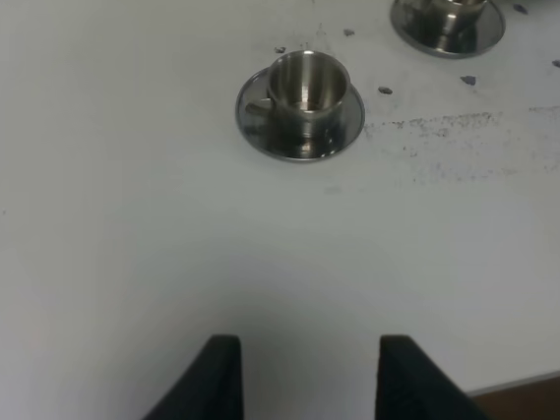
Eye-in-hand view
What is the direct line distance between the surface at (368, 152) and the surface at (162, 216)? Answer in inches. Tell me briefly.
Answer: Roughly 6 inches.
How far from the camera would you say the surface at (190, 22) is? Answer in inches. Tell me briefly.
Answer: 20 inches or so.
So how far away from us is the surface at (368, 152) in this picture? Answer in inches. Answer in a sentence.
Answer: I'd say 17 inches.
